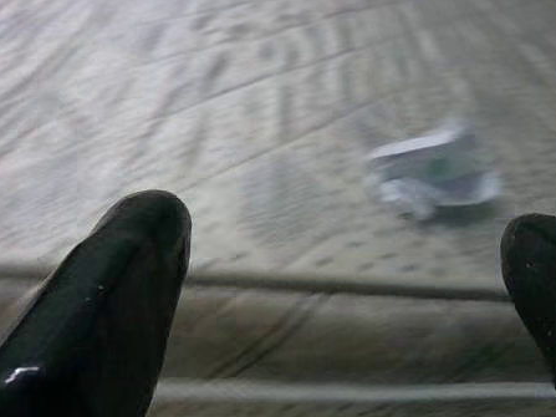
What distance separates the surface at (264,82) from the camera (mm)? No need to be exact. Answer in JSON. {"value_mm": 491}
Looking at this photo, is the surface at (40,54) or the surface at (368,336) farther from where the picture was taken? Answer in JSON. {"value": "surface at (40,54)"}
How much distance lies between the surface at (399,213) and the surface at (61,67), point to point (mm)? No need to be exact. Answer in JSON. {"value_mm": 348}
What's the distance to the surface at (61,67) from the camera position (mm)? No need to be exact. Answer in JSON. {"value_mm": 489}
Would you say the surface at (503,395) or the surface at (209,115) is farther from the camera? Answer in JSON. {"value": "surface at (209,115)"}
